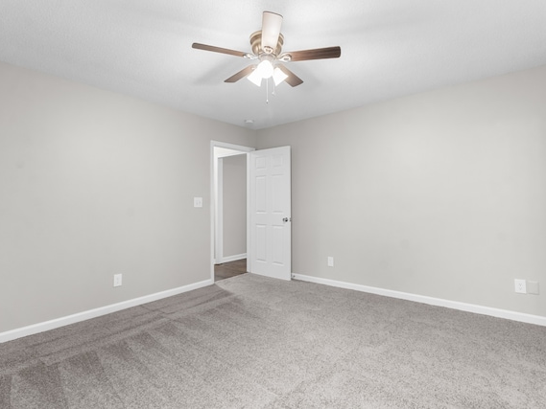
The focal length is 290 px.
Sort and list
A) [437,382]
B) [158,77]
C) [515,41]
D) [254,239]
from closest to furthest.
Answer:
[437,382] → [515,41] → [158,77] → [254,239]

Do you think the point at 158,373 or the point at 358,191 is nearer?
the point at 158,373

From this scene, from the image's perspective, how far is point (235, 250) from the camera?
6266 mm

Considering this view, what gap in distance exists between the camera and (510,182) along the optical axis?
2.88m

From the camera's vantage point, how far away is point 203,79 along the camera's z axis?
115 inches

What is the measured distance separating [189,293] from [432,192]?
322 centimetres

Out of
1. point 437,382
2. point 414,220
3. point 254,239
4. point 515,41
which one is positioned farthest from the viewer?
point 254,239

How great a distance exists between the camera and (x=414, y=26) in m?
2.10

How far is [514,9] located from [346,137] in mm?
2185

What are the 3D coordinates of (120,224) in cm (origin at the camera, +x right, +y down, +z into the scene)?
(-172, 23, 330)

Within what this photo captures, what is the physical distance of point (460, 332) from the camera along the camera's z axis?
8.56 feet

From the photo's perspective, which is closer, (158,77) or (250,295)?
(158,77)

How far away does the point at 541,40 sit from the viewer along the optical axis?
231 centimetres

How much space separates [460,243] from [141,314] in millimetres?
3499

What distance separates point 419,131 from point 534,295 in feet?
6.50

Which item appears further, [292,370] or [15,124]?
[15,124]

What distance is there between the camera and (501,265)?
2.94 metres

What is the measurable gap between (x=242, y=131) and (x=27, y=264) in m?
3.27

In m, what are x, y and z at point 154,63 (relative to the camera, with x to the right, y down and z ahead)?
(-1.06, -1.26, 2.61)

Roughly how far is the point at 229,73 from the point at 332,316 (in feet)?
8.66

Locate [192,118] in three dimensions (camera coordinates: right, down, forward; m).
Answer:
(-1.11, -1.19, 4.04)

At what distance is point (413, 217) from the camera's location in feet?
11.4

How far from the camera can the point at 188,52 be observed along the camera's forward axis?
2.42 metres
